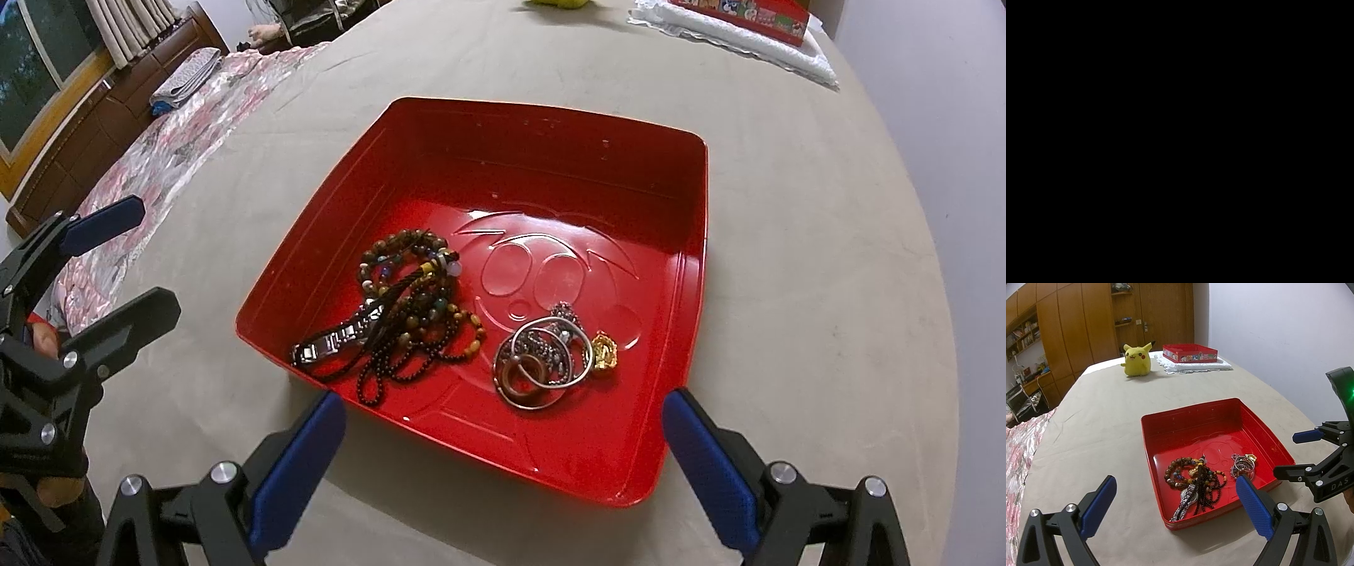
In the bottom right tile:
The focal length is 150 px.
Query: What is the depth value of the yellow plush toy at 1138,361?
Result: That's 59.4cm.
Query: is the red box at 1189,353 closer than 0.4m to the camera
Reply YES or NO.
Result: NO
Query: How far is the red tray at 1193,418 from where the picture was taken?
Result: Roughly 36.3cm.
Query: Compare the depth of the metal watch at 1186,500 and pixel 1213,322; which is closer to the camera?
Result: The metal watch at 1186,500 is closer to the camera.
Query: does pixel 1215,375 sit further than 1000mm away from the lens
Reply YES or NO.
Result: NO
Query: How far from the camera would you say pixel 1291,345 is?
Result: Looks like 78.6cm.
